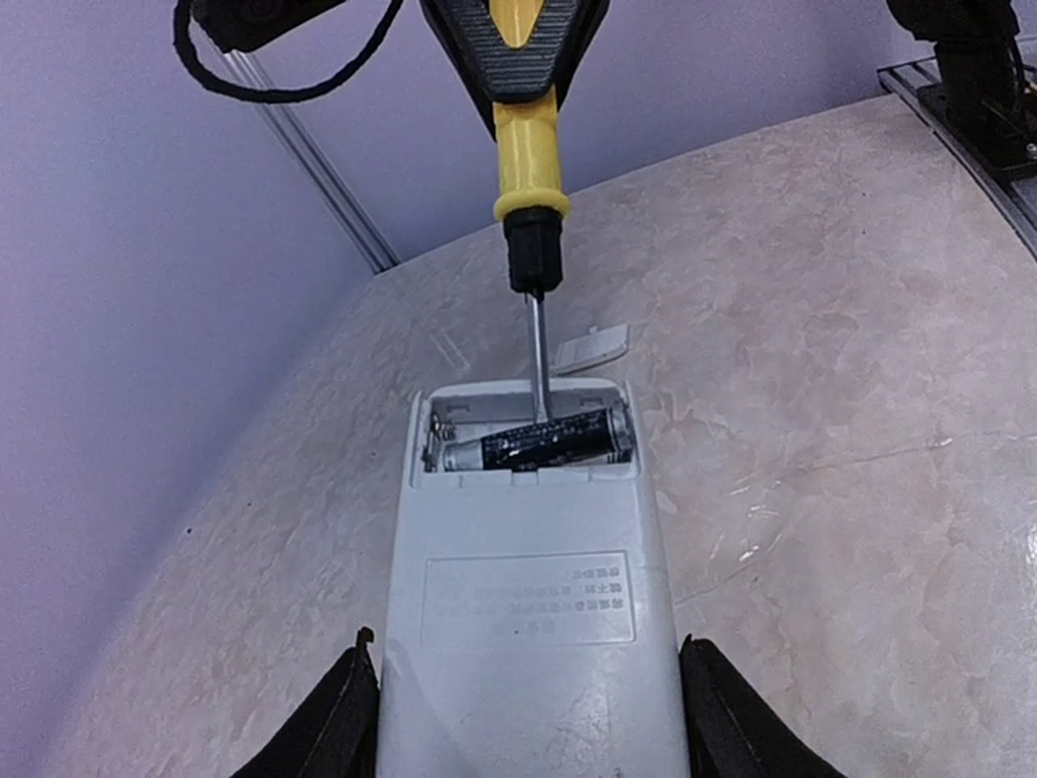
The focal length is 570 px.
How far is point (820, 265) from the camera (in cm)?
30.3
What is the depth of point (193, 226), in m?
0.61
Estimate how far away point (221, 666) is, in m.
0.31
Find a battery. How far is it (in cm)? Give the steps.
Location: (595, 433)
Opposite edges: (452, 471), (631, 426)
Apparent size = √((631 − 452)² + (471 − 426)²) = 185 px
Physical size ≈ 4.1 cm
Distance from the camera = focal length × physical size ÷ apparent size = 570 × 4.1 ÷ 185 = 12.6 cm
